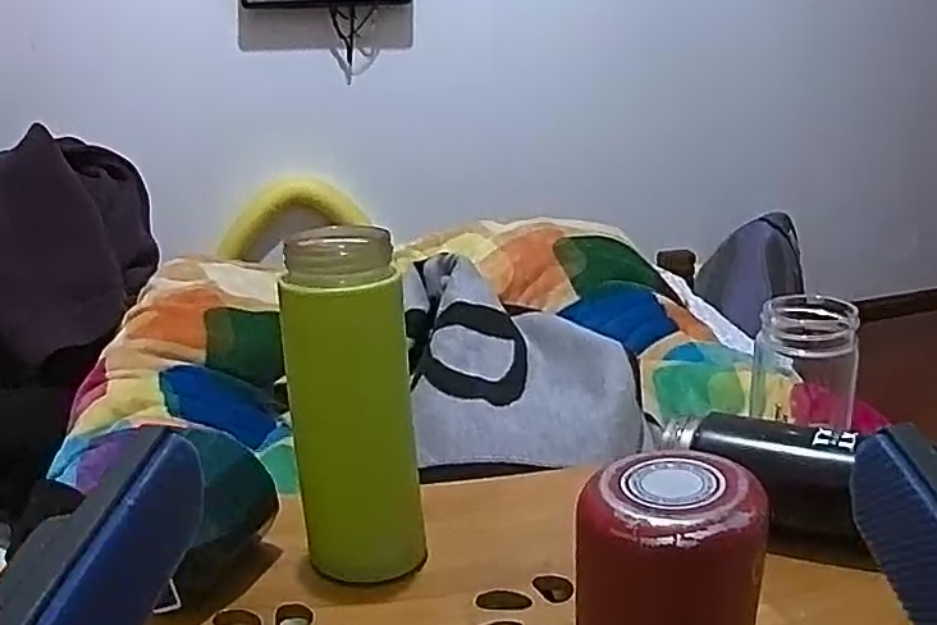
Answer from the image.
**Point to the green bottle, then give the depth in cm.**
(348, 405), 36.0 centimetres

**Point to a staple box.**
can't see any staple box

